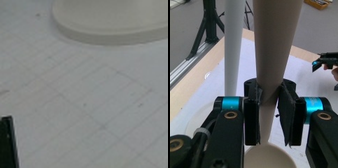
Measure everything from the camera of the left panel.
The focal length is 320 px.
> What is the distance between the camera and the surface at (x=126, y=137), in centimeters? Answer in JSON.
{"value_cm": 20.7}
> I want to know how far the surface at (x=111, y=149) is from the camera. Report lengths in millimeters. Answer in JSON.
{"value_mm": 203}
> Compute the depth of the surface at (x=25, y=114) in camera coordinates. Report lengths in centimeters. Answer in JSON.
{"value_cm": 25.8}
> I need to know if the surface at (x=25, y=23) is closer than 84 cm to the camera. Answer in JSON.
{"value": true}
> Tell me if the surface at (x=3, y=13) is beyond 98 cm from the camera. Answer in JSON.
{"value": false}
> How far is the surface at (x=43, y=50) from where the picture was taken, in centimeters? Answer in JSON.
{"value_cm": 33.3}
